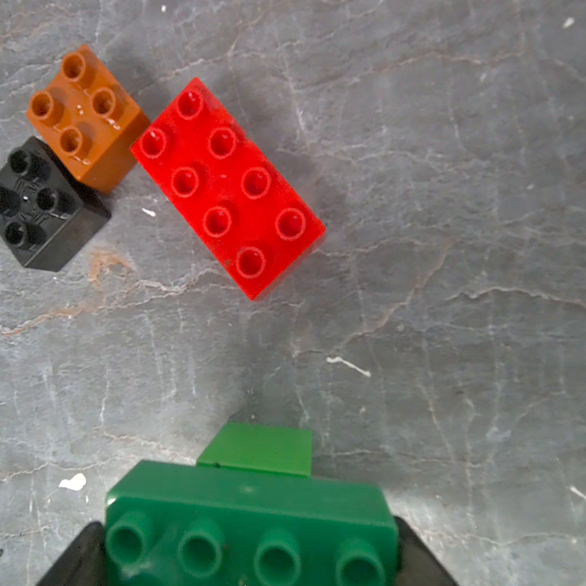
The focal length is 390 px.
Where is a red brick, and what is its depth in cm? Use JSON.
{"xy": [230, 186], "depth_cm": 12.6}
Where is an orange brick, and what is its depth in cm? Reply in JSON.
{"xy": [85, 116], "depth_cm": 13.5}
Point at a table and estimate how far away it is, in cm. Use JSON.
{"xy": [544, 330], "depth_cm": 12.7}
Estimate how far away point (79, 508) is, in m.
0.158
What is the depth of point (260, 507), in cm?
8.2
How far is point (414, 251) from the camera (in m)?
0.134
